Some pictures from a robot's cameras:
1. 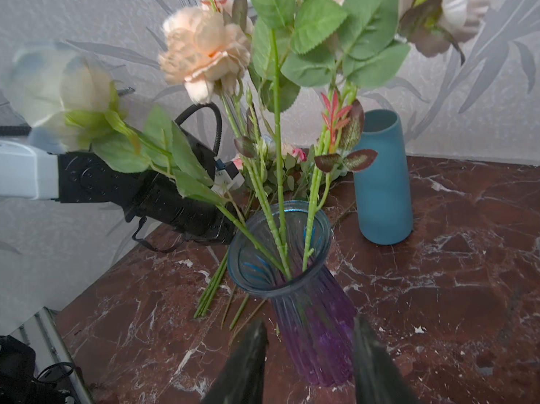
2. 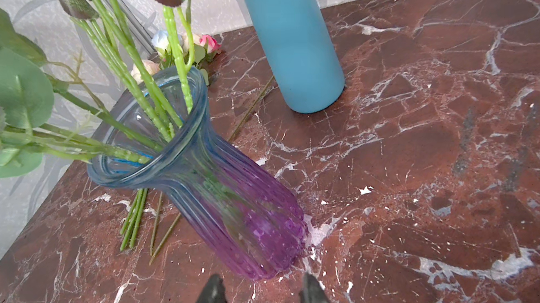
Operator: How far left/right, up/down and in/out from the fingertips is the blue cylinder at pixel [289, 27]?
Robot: Right: 43 millimetres, up: 41 millimetres, forward: 288 millimetres.
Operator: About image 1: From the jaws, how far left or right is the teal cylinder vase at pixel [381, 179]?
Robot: Right: 119 millimetres.
